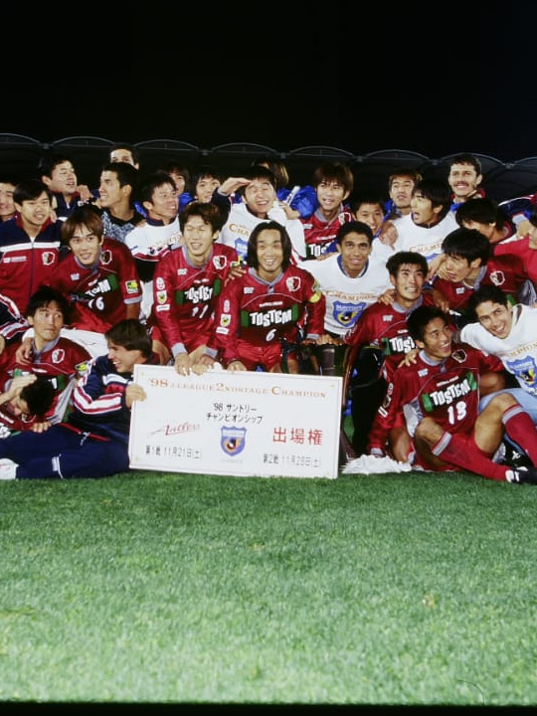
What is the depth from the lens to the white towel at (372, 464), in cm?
415.2
